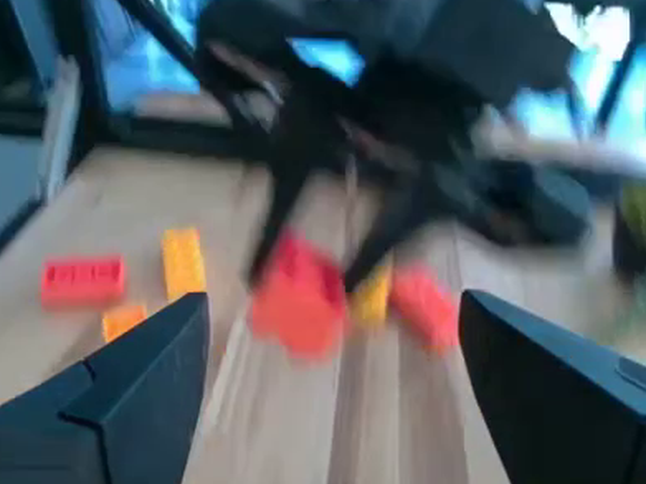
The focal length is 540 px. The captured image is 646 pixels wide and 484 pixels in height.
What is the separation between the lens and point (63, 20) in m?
0.522

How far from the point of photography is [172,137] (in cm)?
61.8

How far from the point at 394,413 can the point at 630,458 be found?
1.078 feet

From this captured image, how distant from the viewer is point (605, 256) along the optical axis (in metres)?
0.532

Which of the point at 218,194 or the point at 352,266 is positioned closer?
the point at 352,266

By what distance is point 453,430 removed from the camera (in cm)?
37.4

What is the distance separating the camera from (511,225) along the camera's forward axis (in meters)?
0.232

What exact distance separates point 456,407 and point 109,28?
19.83 inches

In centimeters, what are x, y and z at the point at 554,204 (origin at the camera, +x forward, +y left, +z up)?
(22.9, -9.6, 1.6)

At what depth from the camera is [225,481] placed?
0.330 metres

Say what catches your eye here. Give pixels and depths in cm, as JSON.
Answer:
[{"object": "red-orange block", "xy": [296, 294], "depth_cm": 22.3}]

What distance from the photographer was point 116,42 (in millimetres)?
580

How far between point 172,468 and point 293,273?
0.475ft

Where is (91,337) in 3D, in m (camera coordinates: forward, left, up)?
(0.404, 0.178, -0.073)

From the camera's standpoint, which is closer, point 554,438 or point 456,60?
point 554,438

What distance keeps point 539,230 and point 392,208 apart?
68 mm

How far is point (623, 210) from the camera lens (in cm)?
48.5

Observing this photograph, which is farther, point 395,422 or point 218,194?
point 218,194
